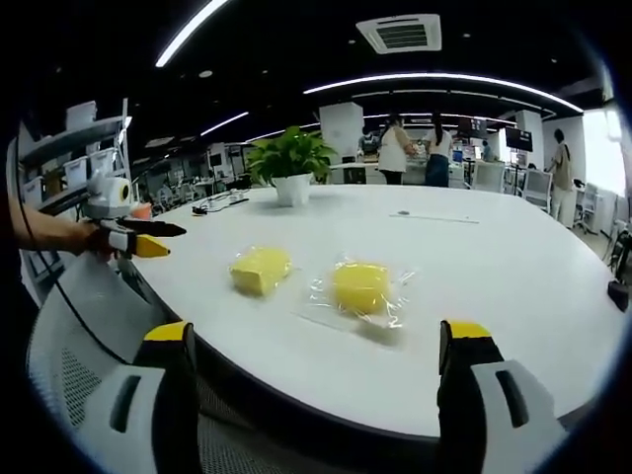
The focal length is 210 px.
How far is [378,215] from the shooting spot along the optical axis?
2.031ft

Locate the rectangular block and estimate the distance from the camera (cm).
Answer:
(259, 269), 31.2 cm

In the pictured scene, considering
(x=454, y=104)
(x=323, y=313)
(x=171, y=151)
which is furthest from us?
(x=171, y=151)

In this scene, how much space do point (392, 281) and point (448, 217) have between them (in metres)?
0.383

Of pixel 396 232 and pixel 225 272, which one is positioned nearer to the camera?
pixel 225 272

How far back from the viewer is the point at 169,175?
4746 mm

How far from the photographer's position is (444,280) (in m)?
0.282

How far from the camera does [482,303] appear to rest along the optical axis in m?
0.214

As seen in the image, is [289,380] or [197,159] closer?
[289,380]

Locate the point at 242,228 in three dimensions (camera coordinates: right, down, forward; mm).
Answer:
(-248, -14, 657)

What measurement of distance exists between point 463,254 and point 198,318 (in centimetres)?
49.1

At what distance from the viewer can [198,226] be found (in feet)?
2.470

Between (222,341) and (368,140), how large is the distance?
15.393ft

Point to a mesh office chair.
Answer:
(79, 346)

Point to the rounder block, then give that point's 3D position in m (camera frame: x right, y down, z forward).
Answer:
(361, 286), at (0.055, 0.067, 0.248)

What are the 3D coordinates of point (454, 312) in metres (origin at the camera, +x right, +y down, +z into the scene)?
(0.181, 0.105, 0.217)

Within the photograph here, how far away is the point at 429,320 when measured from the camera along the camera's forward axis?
0.715ft

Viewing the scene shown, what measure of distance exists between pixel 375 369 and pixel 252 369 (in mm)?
130

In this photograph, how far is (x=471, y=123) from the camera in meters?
2.229

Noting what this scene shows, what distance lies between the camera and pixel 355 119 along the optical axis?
509.9 centimetres
